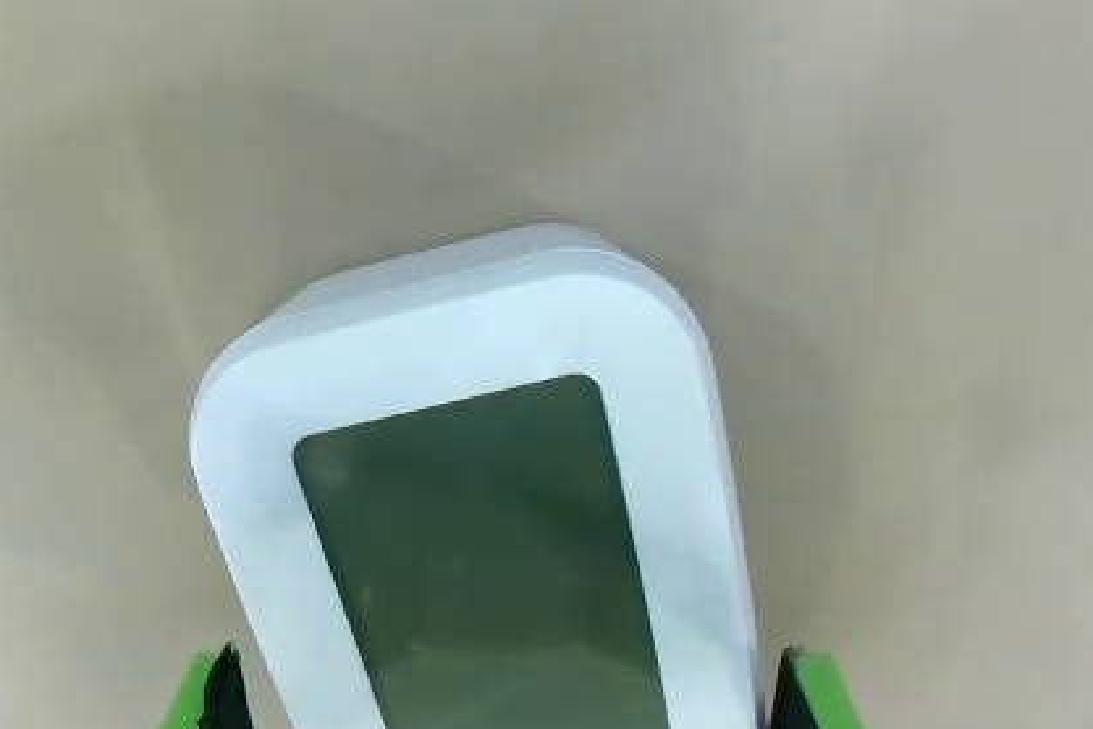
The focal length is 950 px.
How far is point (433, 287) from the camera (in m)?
0.109
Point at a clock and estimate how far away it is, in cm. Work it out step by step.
Location: (494, 617)
Edges: (271, 673), (748, 584)
Apparent span = √((748 - 271)² + (673 - 584)²) = 485 px
Real span ≈ 6.1 cm
Distance from the camera = focal length · real span / apparent span = 950 · 6.1 / 485 = 11.9 cm
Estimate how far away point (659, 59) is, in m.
0.130
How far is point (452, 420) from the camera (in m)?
0.108
